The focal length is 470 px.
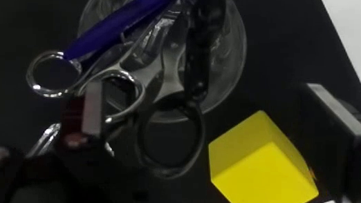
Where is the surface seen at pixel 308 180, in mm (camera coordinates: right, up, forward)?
(80, -50, 328)

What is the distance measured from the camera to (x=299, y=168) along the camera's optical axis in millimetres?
330

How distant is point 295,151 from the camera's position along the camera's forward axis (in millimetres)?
356

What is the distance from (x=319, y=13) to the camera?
0.33 m

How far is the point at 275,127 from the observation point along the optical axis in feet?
1.17

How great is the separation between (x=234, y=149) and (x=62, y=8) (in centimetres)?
15.9

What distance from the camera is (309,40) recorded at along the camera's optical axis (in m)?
0.34

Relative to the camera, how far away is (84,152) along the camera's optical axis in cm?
11.6

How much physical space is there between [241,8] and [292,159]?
0.11 meters

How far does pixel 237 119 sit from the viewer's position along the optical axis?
0.37 meters

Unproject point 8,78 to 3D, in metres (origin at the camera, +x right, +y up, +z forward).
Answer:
(-0.139, 0.018, 0.367)

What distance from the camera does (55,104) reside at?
1.230ft

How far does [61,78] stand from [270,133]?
15.9 centimetres

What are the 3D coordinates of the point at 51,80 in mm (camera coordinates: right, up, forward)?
(-102, 16, 365)

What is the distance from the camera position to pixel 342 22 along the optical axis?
329 mm
